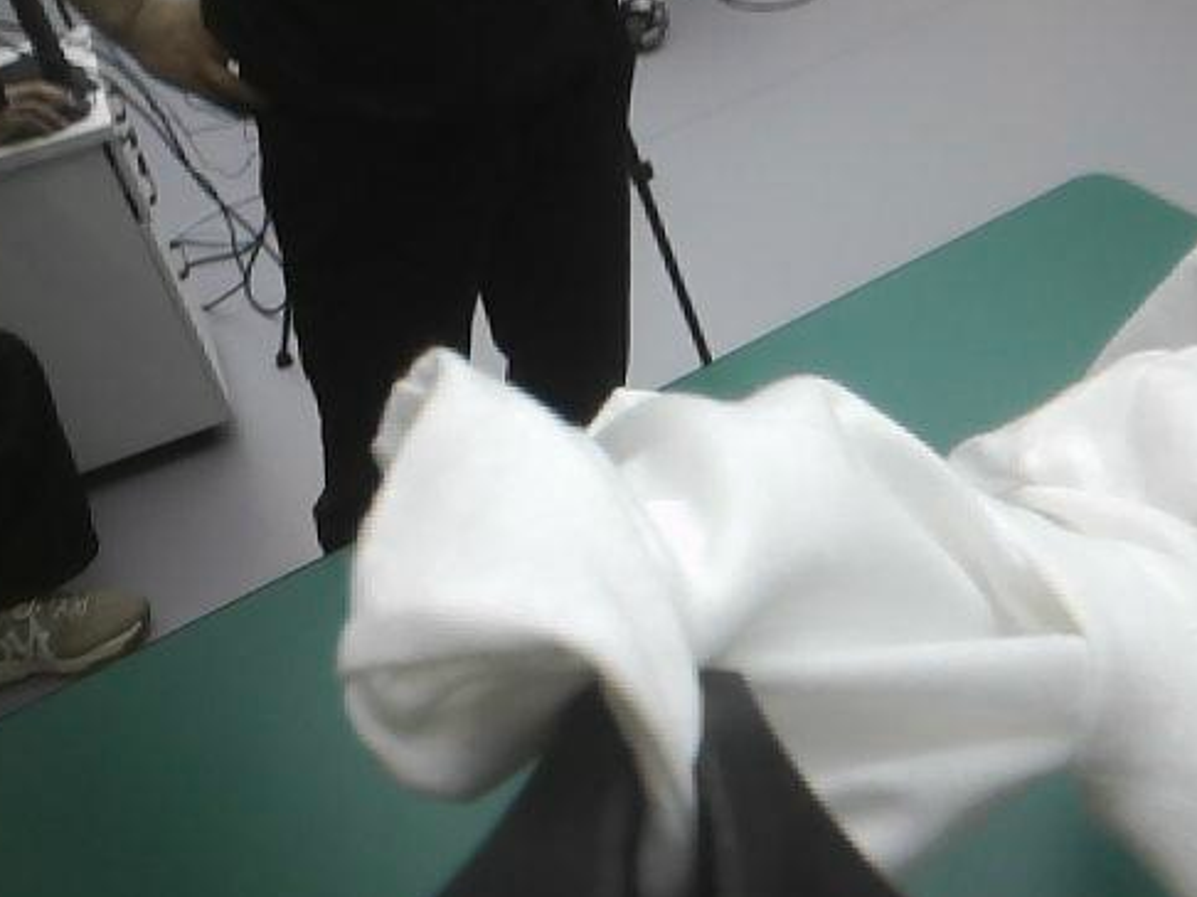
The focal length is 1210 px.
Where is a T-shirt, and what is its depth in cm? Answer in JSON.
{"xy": [373, 11], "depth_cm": 103.2}
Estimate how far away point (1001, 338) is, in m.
0.898
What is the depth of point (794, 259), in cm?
234.0
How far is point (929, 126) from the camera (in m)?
2.635
